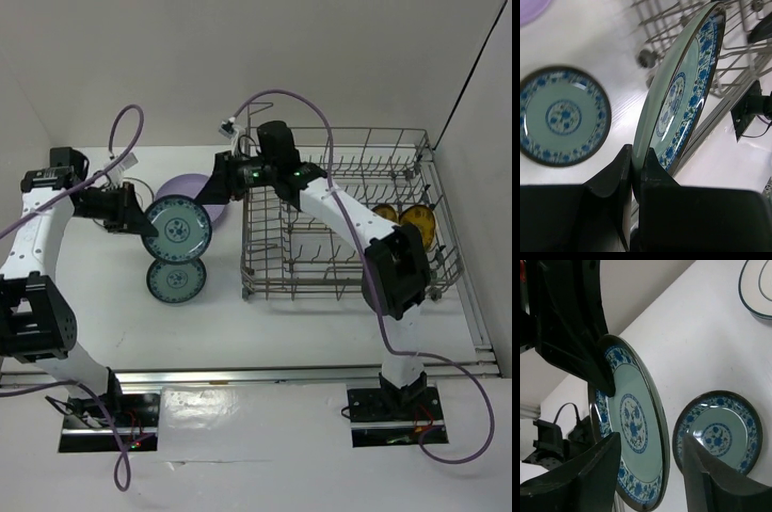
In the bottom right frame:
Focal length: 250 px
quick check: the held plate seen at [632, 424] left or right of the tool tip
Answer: Left
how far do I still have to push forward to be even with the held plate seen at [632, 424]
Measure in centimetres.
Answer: 5.3 cm
